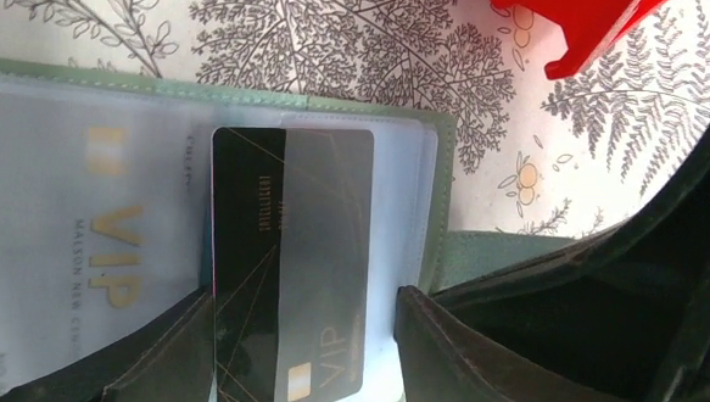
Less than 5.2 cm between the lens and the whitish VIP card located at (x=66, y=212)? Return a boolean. False
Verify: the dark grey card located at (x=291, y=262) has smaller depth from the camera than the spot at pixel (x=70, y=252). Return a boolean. False
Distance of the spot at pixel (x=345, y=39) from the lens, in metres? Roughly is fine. Around 0.16 m
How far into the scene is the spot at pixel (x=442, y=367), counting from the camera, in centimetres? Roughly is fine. Around 10 cm
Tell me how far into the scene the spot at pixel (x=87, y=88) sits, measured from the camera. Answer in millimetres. Around 126 mm
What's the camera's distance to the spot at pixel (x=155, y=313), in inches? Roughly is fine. Around 6 in
